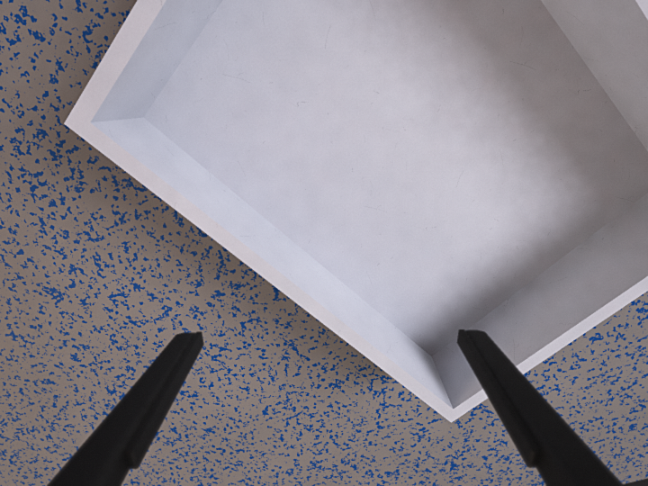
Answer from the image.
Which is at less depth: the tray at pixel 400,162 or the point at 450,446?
the tray at pixel 400,162
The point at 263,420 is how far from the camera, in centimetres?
roughly 27.0 centimetres
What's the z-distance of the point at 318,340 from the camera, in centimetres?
roughly 24.0 centimetres
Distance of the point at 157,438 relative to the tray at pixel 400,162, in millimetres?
roughly 284 millimetres
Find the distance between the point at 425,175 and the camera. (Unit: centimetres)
roughly 19.2 centimetres
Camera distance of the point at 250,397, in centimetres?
roughly 26.1 centimetres
